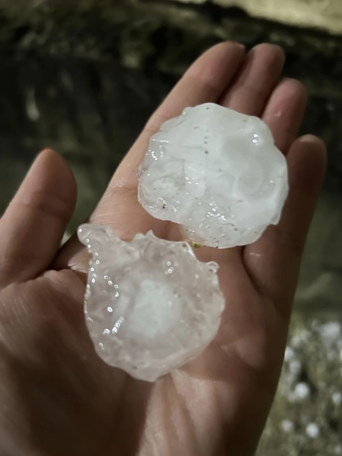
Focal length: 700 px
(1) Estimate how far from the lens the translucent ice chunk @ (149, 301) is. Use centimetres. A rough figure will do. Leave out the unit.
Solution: 25
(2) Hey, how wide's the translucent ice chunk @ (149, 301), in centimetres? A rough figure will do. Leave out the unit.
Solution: 5
